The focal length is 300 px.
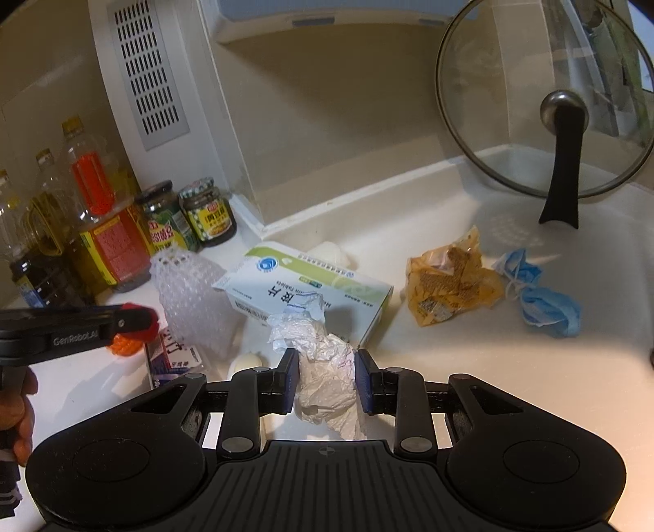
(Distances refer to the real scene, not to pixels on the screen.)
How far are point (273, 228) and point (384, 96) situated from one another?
0.676 feet

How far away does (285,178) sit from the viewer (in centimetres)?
31.0

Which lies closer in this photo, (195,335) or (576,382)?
(576,382)

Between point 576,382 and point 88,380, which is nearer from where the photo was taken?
point 576,382

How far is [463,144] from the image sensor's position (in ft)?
1.203

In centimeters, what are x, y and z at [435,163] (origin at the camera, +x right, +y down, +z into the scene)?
(15.9, -17.1, 38.6)

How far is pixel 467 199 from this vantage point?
0.406m

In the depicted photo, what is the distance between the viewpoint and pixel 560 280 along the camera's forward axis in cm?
23.6

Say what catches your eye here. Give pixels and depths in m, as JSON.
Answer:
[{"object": "medicine box", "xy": [305, 288], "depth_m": 0.246}, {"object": "crumpled tissue", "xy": [327, 368], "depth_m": 0.129}]

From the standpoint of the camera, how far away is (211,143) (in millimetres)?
449

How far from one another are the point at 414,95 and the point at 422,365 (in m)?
0.324

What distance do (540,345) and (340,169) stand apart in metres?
0.272

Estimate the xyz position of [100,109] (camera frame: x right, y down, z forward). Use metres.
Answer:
(-0.360, -0.285, 0.336)

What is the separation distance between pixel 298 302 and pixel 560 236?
324 mm

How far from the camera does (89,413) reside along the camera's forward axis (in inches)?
9.04

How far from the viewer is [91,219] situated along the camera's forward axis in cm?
34.8

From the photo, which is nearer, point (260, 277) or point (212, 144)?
point (260, 277)

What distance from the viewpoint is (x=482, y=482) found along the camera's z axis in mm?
42
